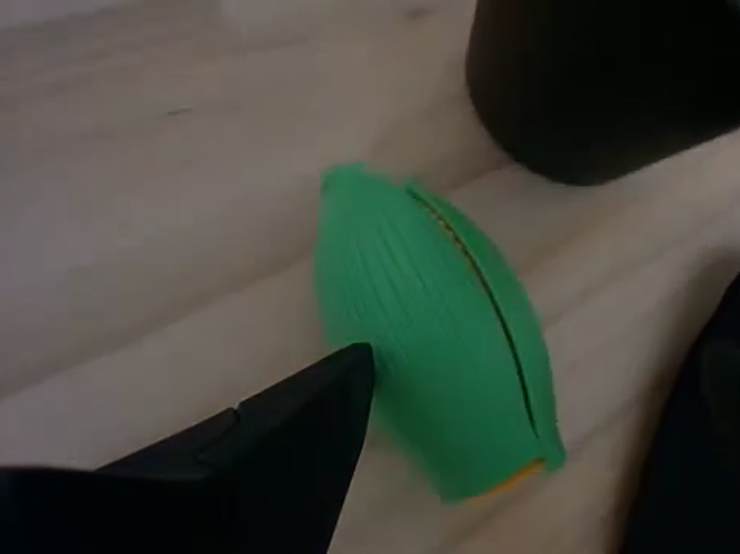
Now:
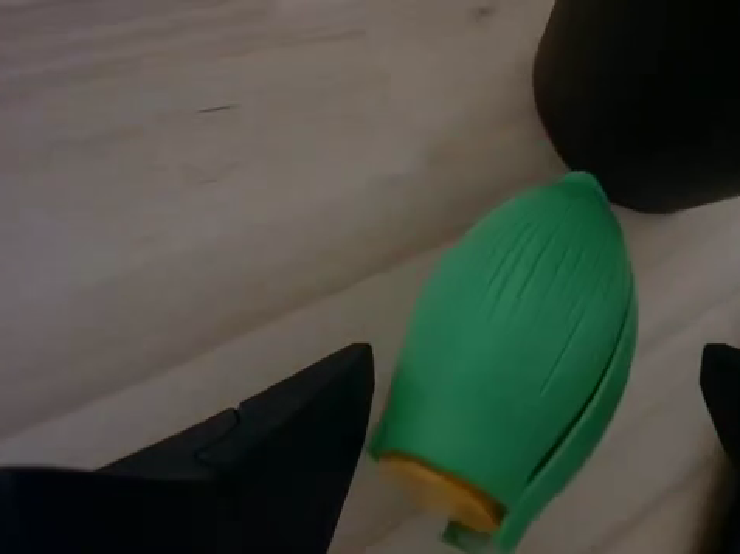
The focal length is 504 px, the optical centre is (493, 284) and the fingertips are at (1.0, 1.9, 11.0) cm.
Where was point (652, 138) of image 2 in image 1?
[560, 120]
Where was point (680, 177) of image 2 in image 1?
[593, 152]
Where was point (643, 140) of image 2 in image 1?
[553, 122]
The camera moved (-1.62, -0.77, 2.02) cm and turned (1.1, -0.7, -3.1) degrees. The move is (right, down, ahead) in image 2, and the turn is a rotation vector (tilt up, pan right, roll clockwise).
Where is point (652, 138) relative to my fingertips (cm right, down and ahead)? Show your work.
Same point in image 1: (560, 120)
Lens distortion: small
Without the rotation = (560, 120) rotated by (-1.1, 0.7, 3.1) degrees = (574, 134)
Parallax in x = 574 - 652 = -78 px
Pixels from centre = 574 - 493 = 81 px
Depth = (focal length * move right - pixels from centre * move ahead) / parallax = (504 * (-1.62) - 81 * 2.02) / (-78) = (-816.48 - 163.62) / (-78) = -980.1 / (-78) = 12.6 cm
Right of the camera = (x - centre x) * depth / focal length = (652 - 493) * 12.6 / 504 = 4.0 cm
Down from the camera = (y - centre y) * depth / focal length = (138 - 284) * 12.6 / 504 = -3.6 cm
Offset = (right, down, depth) - fingertips = (4.0, -3.6, 12.6) - (1.0, 1.9, 11.0) = (3.0, -5.5, 1.6) cm
Would the fingertips close on that exact spot? no
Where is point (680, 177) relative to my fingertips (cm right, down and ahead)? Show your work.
Same point in image 1: (593, 152)
Lens distortion: small
Without the rotation = (593, 152) rotated by (-1.1, 0.7, 3.1) degrees = (606, 168)
Parallax in x = 606 - 680 = -74 px
Pixels from centre = 606 - 493 = 113 px
Depth = (focal length * move right - pixels from centre * move ahead) / parallax = (504 * (-1.62) - 113 * 2.02) / (-74) = (-816.48 - 228.26) / (-74) = -1044.74 / (-74) = 14.1 cm
Right of the camera = (x - centre x) * depth / focal length = (680 - 493) * 14.1 / 504 = 5.2 cm
Down from the camera = (y - centre y) * depth / focal length = (177 - 284) * 14.1 / 504 = -3.0 cm
Offset = (right, down, depth) - fingertips = (5.2, -3.0, 14.1) - (1.0, 1.9, 11.0) = (4.2, -4.9, 3.1) cm
Would the fingertips close on that exact spot? no
